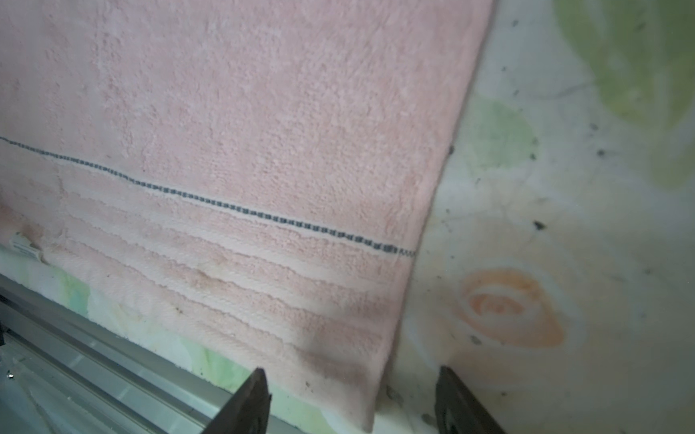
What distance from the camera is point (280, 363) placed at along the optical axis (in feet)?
0.399

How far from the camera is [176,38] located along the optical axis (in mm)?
120

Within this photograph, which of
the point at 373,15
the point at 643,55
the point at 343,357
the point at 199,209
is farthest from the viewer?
the point at 199,209

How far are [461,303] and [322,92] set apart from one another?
0.083m

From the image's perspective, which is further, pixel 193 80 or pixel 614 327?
pixel 193 80

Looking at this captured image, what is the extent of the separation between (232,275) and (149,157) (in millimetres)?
70

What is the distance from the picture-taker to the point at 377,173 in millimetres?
93

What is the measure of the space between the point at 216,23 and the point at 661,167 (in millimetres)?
149

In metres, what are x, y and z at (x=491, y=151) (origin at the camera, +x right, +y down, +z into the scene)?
(0.043, -0.018, 0.079)

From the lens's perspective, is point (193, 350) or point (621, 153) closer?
point (621, 153)

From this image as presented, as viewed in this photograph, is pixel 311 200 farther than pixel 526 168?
Yes

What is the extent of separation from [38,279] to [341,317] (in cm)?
25.3

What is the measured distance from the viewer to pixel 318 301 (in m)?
0.110

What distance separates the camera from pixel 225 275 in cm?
12.8

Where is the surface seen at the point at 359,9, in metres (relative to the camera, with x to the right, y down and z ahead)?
(0.004, -0.062, 0.089)

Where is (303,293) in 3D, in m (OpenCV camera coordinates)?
(-0.019, 0.030, 0.112)

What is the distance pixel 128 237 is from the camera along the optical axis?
0.504 feet

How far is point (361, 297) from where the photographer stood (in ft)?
0.333

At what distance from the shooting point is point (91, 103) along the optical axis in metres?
0.149

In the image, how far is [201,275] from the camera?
0.134m

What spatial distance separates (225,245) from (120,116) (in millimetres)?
86

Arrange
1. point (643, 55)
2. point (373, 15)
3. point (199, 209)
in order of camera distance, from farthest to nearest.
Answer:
point (199, 209) > point (373, 15) > point (643, 55)

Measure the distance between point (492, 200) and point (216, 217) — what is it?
11.3 centimetres
